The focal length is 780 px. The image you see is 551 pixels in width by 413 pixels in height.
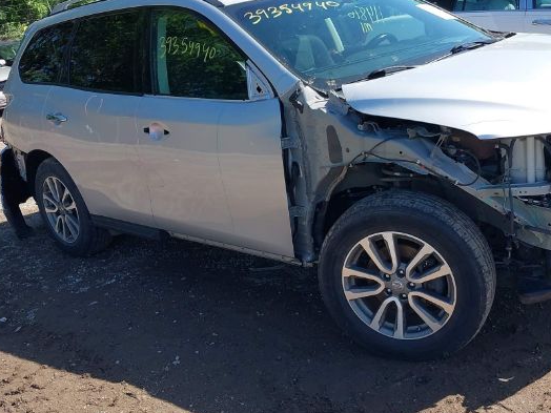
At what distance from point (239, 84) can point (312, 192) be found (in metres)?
0.79

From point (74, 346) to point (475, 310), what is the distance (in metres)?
2.49

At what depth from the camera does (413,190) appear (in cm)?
388

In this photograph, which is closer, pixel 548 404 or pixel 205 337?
pixel 548 404

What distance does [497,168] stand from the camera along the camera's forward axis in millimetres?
3582

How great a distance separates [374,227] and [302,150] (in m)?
0.60

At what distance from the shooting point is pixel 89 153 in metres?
5.45

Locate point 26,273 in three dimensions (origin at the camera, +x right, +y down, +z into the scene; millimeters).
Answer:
(-1928, 520, 6161)

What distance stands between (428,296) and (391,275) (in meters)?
0.21

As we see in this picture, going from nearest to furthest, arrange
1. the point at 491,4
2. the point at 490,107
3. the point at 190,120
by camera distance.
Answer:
the point at 490,107 → the point at 190,120 → the point at 491,4

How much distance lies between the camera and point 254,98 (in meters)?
4.28

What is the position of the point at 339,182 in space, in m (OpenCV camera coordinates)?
(0.33, -0.13, 4.02)

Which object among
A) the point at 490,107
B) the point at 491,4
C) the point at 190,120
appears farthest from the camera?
the point at 491,4

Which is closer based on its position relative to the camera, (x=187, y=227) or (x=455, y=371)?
(x=455, y=371)

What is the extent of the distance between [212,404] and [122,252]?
8.29 feet

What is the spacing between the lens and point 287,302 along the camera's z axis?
4.91m

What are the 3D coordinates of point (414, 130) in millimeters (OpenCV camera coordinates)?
(665, -361, 3666)

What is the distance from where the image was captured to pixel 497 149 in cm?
358

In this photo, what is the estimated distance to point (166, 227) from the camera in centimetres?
510

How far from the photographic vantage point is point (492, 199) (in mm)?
3505

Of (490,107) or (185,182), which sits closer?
(490,107)

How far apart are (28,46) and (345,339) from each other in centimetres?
372

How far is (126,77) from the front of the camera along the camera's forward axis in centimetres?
515
